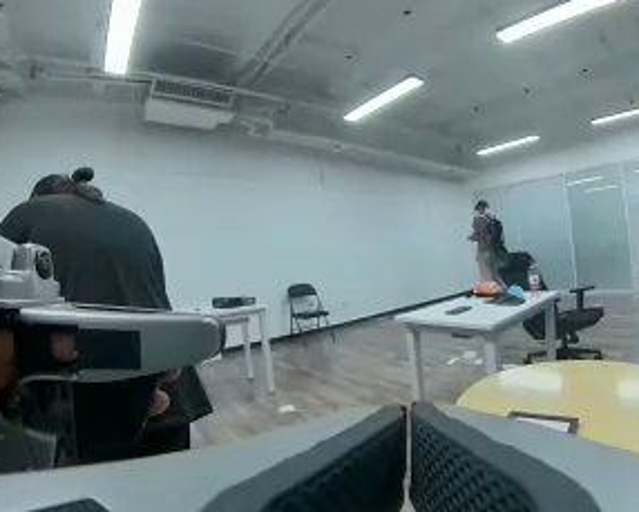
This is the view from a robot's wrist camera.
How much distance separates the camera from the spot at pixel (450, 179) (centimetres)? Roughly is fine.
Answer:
679 cm.
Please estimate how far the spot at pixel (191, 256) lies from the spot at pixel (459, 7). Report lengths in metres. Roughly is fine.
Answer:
4.26 m.
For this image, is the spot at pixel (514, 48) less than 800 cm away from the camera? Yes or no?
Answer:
Yes.
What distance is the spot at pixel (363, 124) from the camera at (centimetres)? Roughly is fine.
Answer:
518 cm.
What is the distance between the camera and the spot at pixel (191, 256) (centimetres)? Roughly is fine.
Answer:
434 cm.
